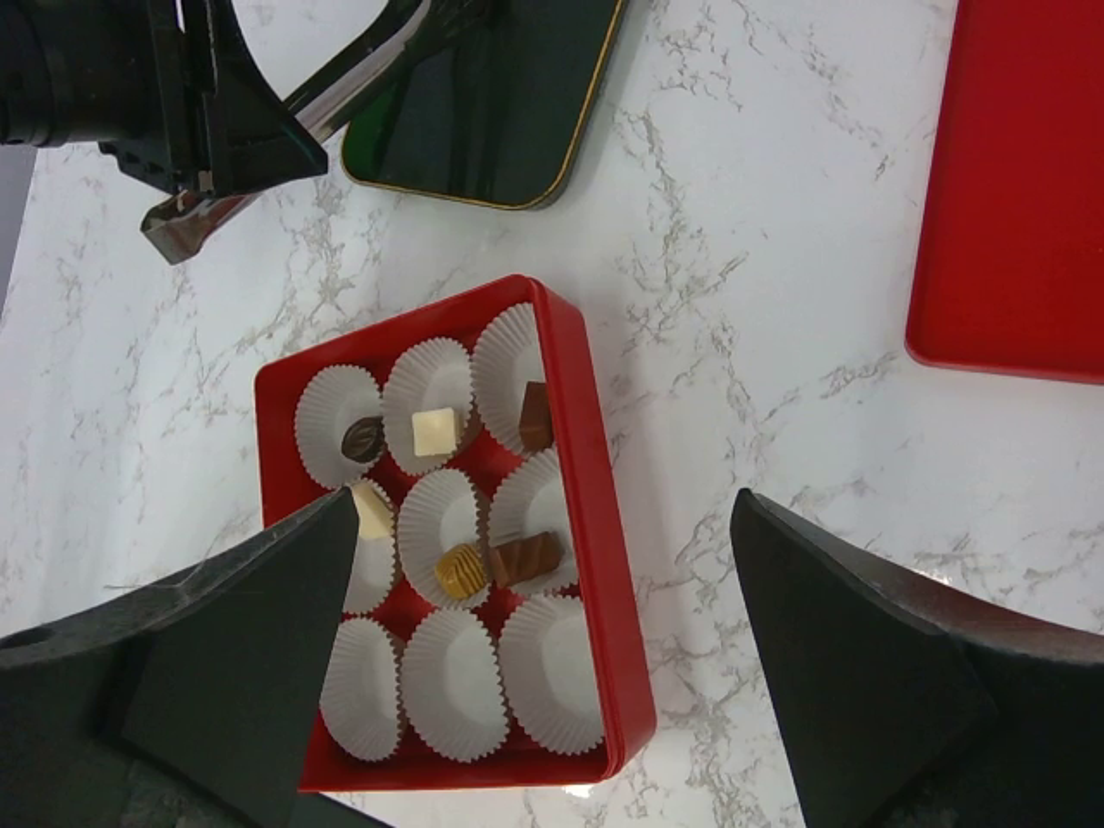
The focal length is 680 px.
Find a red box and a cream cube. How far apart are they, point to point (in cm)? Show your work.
Red box: at (520, 763), depth ≈ 33.6 cm
Cream cube: at (435, 426), depth ≈ 40.8 cm
Gap across the image ≈ 17.6 cm
Depth gap = 40.8 - 33.6 = 7.2 cm
Straight-line distance = √(gap across the image² + depth gap²) = √(17.6² + 7.2²) = 19.0 cm
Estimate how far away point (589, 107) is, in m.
0.398
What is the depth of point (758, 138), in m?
0.369
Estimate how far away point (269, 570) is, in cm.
10.5
